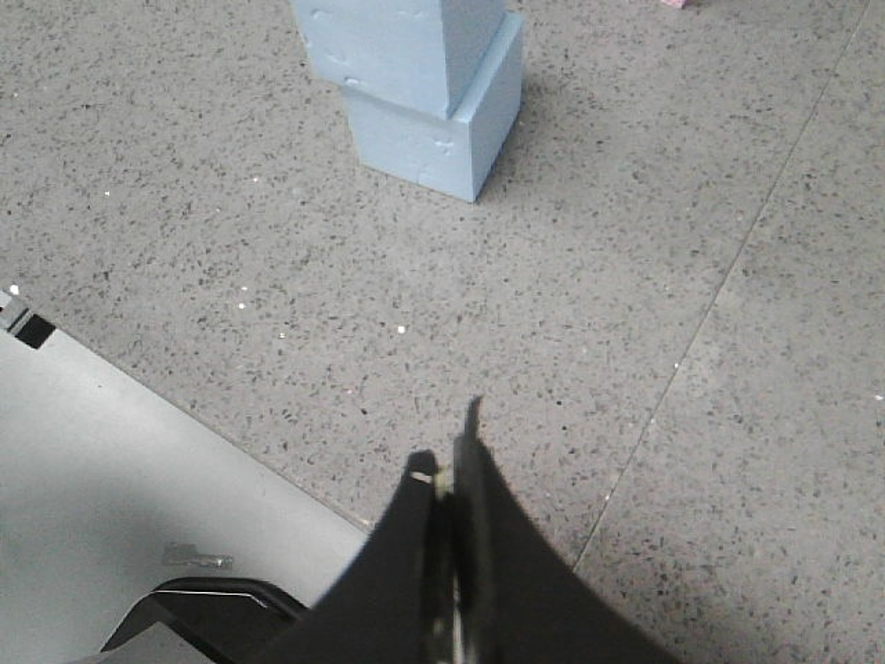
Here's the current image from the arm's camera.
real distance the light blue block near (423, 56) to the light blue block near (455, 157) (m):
0.06
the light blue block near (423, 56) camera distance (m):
0.24
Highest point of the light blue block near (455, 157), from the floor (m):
0.06
